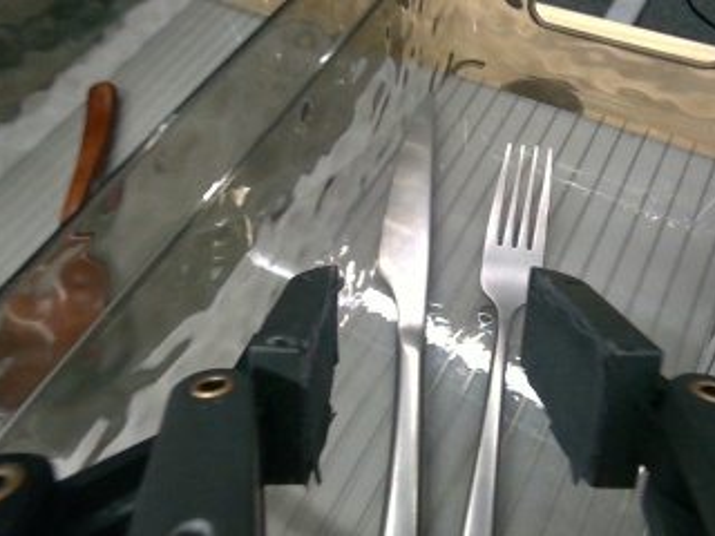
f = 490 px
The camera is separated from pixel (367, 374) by eighteen centimetres.
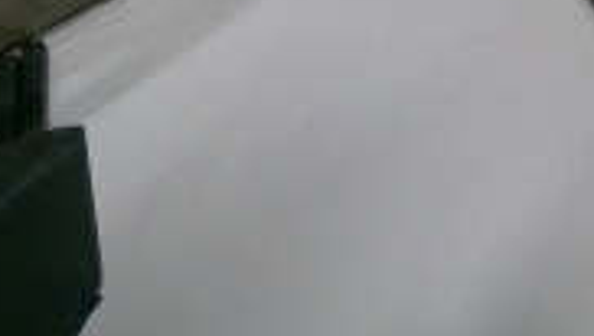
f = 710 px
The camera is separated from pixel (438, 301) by sixteen centimetres.
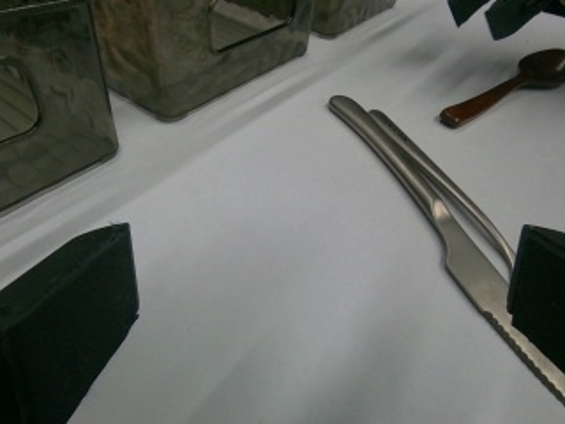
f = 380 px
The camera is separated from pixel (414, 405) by thirteen centimetres.
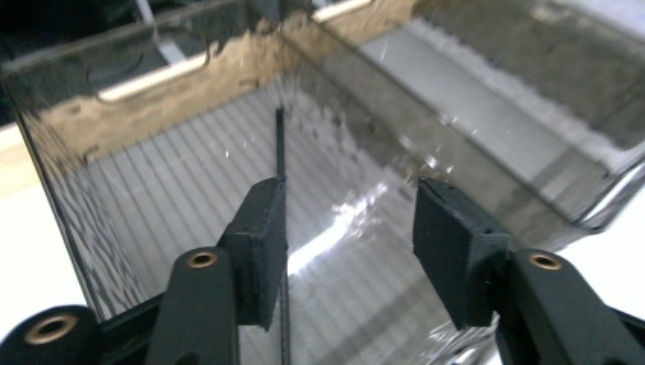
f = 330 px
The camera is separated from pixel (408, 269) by twenty-one centimetres.
